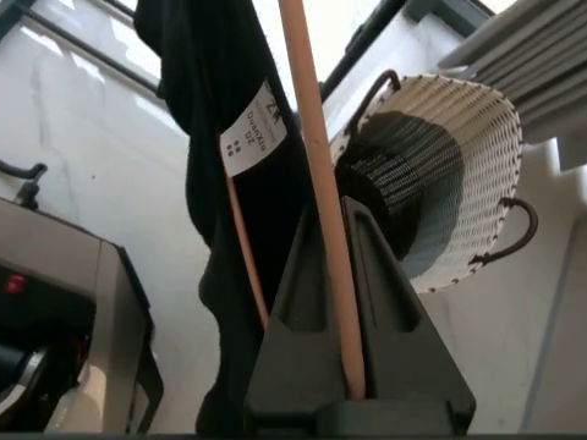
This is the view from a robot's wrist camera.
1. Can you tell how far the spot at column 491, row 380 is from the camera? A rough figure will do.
1.29 metres
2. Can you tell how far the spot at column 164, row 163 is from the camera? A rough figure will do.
1.05 metres
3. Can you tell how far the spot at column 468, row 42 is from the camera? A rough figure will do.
1.29 metres
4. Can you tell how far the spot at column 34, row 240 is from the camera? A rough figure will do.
0.70 metres
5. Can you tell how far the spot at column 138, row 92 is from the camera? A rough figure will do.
1.05 metres
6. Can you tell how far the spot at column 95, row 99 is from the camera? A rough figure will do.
1.03 metres
